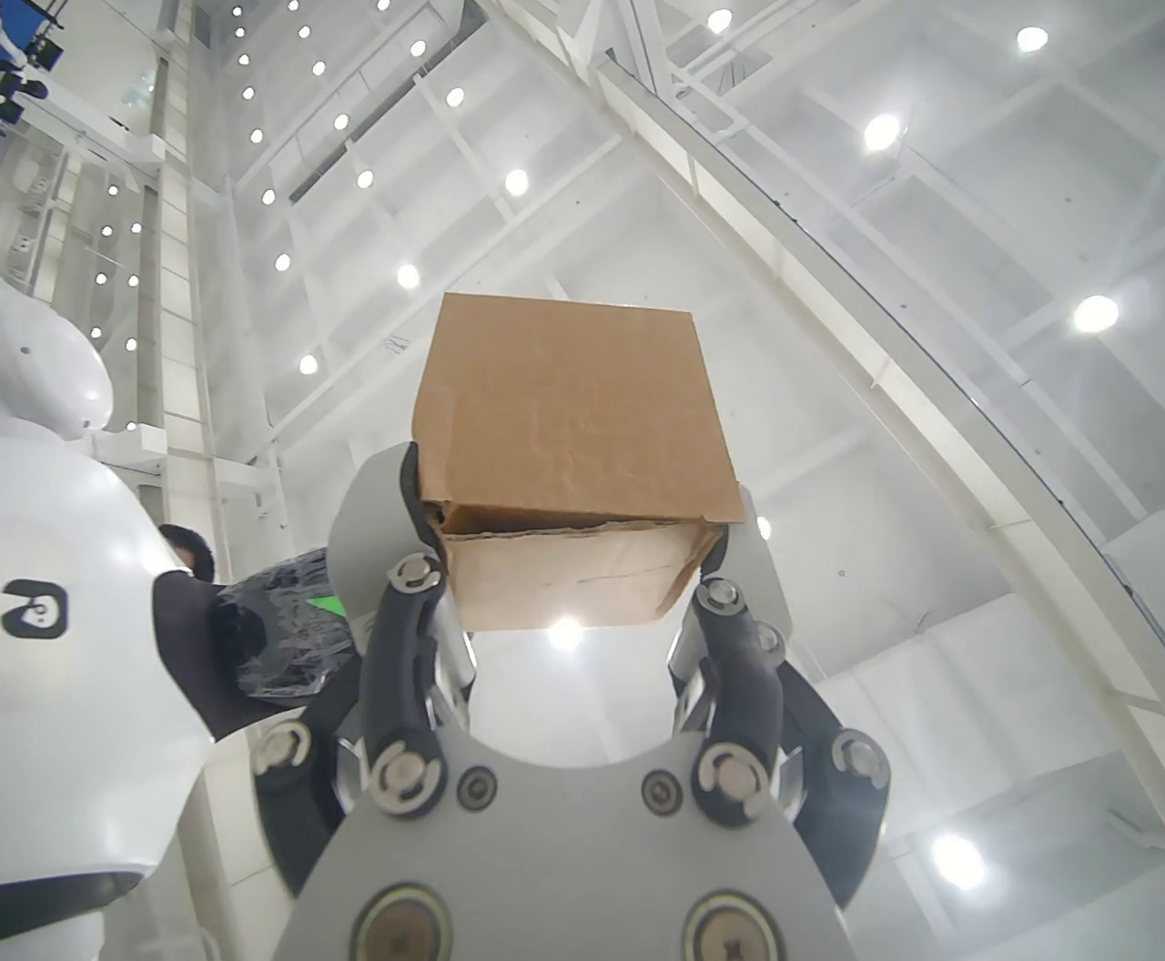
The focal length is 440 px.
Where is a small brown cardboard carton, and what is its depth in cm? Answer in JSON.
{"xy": [580, 489], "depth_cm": 10.4}
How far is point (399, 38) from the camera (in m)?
4.386
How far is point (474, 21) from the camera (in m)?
4.270
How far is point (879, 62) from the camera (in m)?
2.933
